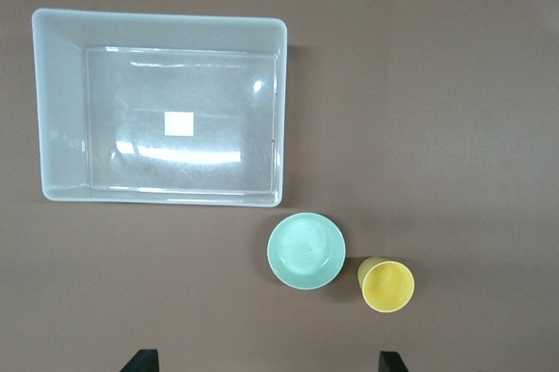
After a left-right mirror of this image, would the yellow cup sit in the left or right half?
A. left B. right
A
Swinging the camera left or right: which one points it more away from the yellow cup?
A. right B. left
B
